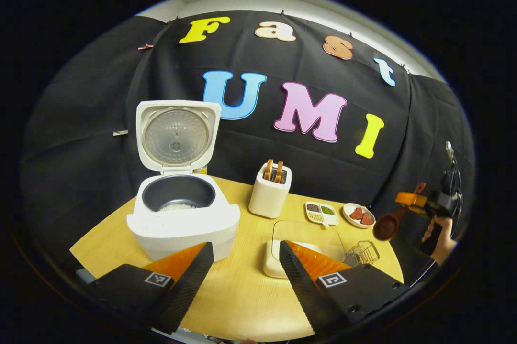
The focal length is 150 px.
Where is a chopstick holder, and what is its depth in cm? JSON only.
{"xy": [269, 196], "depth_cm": 50.1}
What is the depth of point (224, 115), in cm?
70.6
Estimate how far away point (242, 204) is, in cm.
61.8
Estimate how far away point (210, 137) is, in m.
0.446
